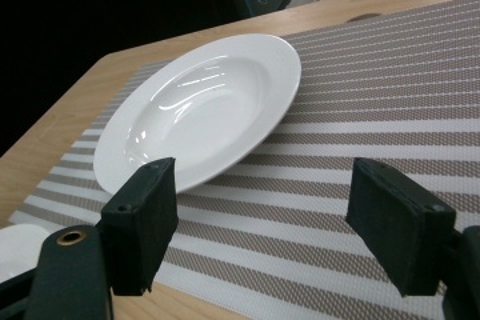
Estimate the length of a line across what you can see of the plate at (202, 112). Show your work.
True size ≈ 20.3 cm
Opposite edges: (102, 187), (291, 46)
Size in pixels = √((291 − 102)² + (187 − 46)²) = 236 px
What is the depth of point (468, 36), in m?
0.222
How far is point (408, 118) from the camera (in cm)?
19.9
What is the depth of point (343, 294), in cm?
14.9
